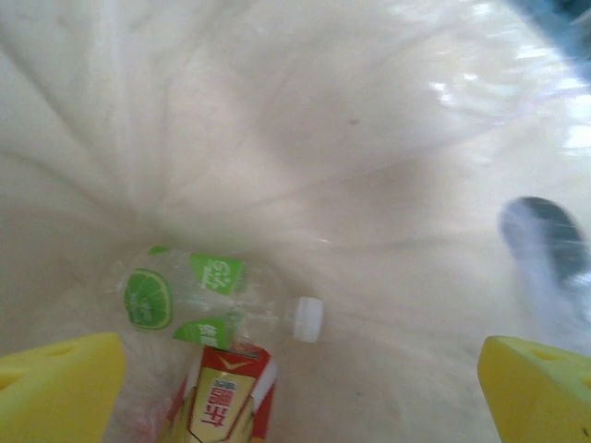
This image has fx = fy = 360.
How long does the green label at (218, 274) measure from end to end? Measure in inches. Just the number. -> 1.3
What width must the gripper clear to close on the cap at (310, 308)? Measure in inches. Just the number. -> 0.8
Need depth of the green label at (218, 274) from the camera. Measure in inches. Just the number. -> 9.9
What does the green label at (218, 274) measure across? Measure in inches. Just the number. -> 0.9
